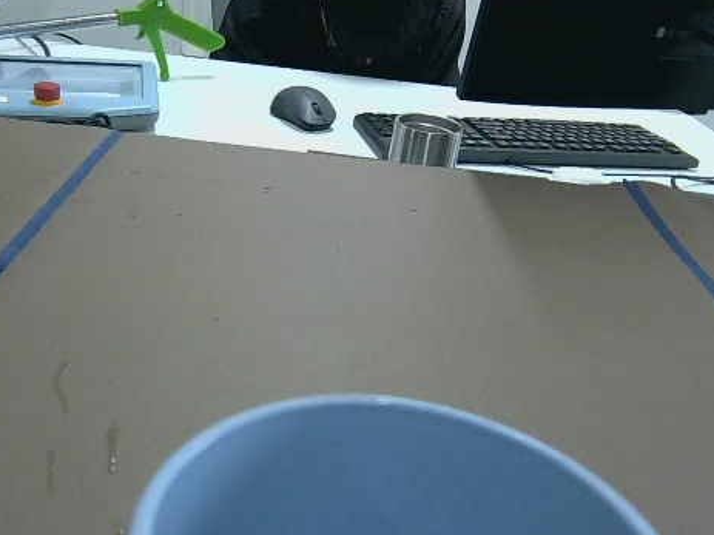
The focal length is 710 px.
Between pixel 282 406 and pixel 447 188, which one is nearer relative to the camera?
pixel 282 406

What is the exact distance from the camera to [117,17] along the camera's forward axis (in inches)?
38.67

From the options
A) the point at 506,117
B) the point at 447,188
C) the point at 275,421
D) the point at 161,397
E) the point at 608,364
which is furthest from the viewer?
the point at 506,117

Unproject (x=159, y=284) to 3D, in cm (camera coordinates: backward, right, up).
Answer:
(-36.0, -10.1, -0.9)

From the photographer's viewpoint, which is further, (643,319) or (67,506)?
(643,319)

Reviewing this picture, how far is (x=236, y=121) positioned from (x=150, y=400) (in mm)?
692

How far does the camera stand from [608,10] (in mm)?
621

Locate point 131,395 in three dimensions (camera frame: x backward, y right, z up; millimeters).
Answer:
(-284, -91, -52)

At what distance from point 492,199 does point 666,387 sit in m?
0.21

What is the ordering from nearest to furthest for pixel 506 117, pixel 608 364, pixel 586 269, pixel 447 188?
pixel 608 364, pixel 586 269, pixel 447 188, pixel 506 117

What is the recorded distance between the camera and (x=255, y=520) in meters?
0.15

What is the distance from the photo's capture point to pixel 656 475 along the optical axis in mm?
289

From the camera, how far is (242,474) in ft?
0.47

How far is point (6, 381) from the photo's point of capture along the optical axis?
0.914 feet

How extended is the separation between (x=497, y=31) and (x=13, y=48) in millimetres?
741

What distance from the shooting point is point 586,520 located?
0.14m

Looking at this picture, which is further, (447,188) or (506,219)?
(447,188)

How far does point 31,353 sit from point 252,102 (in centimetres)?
76.4

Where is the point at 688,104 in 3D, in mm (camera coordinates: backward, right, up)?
(-714, 319, 158)

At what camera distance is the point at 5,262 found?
35.6cm

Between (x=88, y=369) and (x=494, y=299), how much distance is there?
8.50 inches

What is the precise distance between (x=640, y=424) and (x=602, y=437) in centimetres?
2.3

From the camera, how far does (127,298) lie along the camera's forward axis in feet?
1.13
